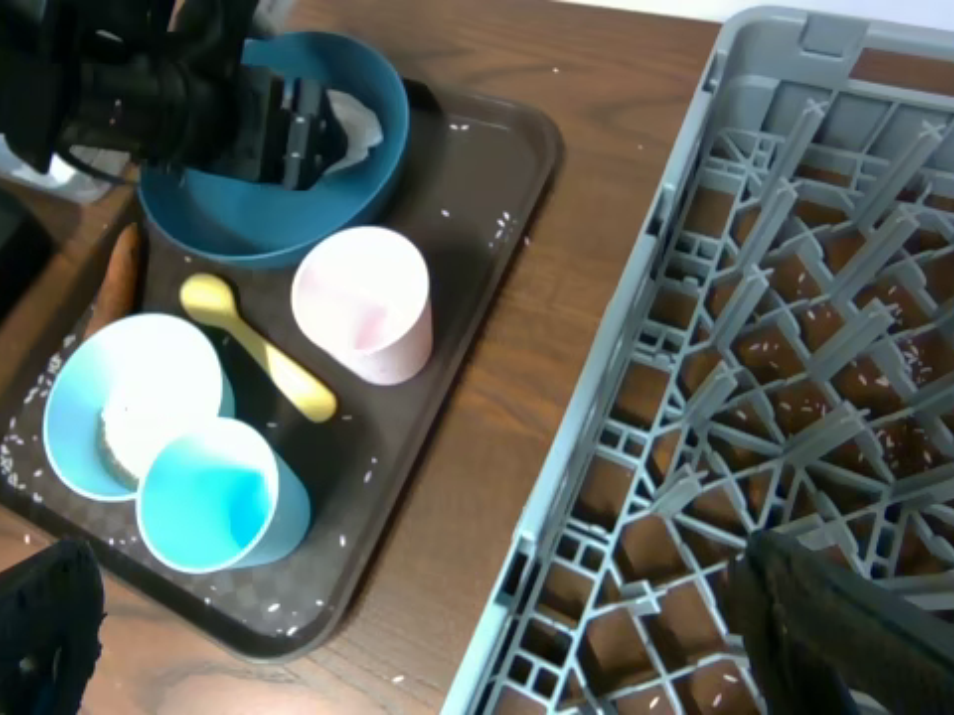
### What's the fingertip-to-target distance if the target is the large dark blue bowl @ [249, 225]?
0.429 metres

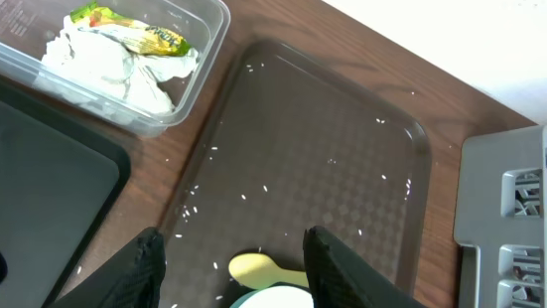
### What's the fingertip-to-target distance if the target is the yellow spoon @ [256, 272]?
0.263 metres

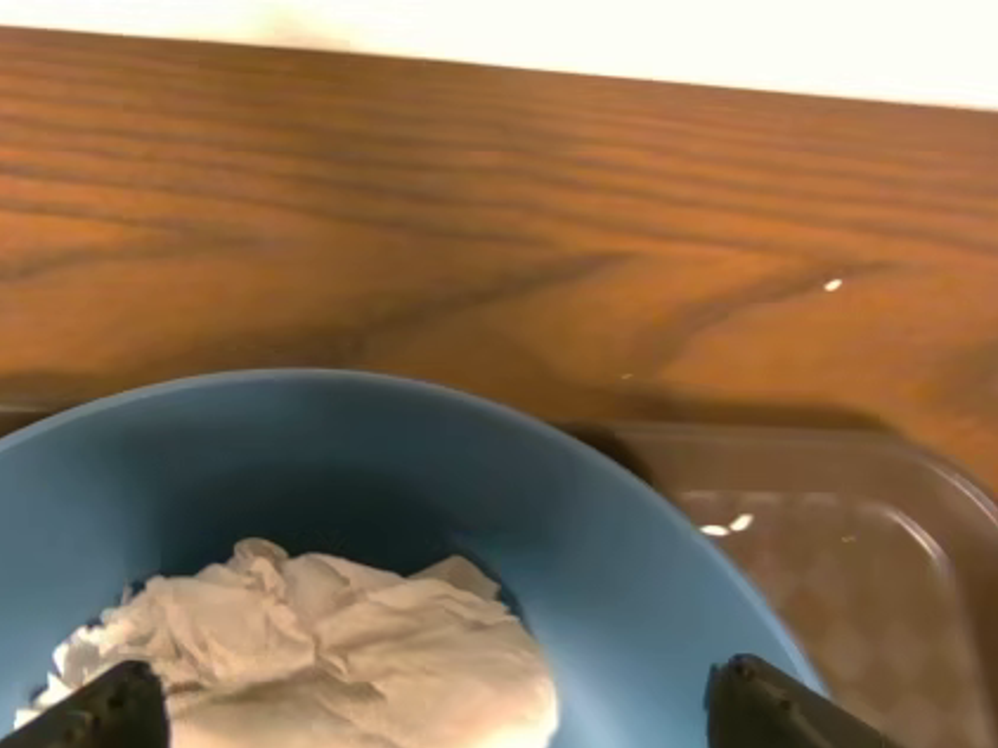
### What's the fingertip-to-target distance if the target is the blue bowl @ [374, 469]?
0.063 metres

